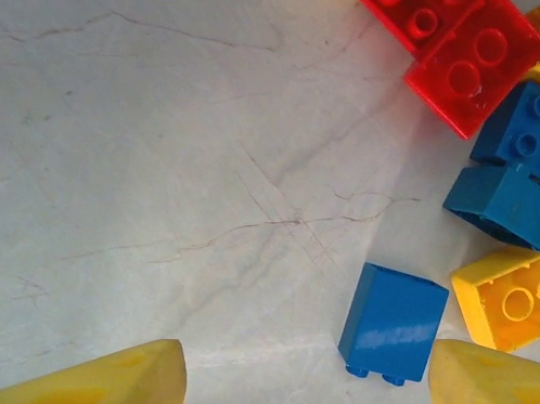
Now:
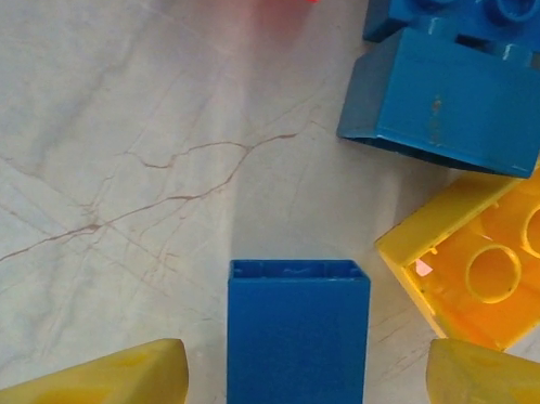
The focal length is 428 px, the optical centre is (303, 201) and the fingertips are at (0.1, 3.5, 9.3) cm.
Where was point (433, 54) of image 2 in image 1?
[518, 182]
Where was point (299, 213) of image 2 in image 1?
[410, 245]
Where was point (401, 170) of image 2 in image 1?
[471, 236]
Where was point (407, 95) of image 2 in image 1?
[502, 199]
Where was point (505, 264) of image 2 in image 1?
[525, 301]
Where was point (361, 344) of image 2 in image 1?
[434, 329]
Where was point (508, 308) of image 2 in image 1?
[521, 326]
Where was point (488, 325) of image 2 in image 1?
[509, 332]
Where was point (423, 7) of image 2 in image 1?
[514, 156]
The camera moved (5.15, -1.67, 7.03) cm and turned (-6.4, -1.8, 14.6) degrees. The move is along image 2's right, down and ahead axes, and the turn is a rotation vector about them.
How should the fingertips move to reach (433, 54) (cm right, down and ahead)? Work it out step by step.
In image 1: (518, 182)
Lens distortion: small
With the camera's turn undone = (518, 182) rotated by (6.4, 1.8, -14.6) degrees = (521, 76)
Parallax in x = 521 - 433 = 88 px
Pixels from centre = 521 - 303 = 218 px
Depth = (focal length · move right - pixels from centre · move ahead) / parallax = (428 · 5.15 - 218 · 7.03) / 88 = (2204.2 - 1532.54) / 88 = 671.66 / 88 = 7.6 cm
Right of the camera = (x - centre x) · depth / focal length = (433 - 303) · 7.6 / 428 = 2.3 cm
Down from the camera = (y - centre y) · depth / focal length = (54 - 201) · 7.6 / 428 = -2.6 cm
From the fingertips = (right, down, depth) - fingertips = (2.3, -2.6, 7.6) - (0.1, 3.5, 9.3) = (2.2, -6.1, -1.7) cm
Would the fingertips close on that exact spot? no
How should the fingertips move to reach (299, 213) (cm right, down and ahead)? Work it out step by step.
In image 1: (410, 245)
Lens distortion: small
With the camera's turn undone = (410, 245) rotated by (6.4, 1.8, -14.6) degrees = (426, 167)
Parallax in x = 426 - 299 = 127 px
Pixels from centre = 426 - 303 = 123 px
Depth = (focal length · move right - pixels from centre · move ahead) / parallax = (428 · 5.15 - 123 · 7.03) / 127 = (2204.2 - 864.69) / 127 = 1339.51 / 127 = 10.5 cm
Right of the camera = (x - centre x) · depth / focal length = (299 - 303) · 10.5 / 428 = -0.1 cm
Down from the camera = (y - centre y) · depth / focal length = (213 - 201) · 10.5 / 428 = 0.3 cm
From the fingertips = (right, down, depth) - fingertips = (-0.1, 0.3, 10.5) - (0.1, 3.5, 9.3) = (-0.2, -3.2, 1.2) cm
Would the fingertips close on that exact spot? no
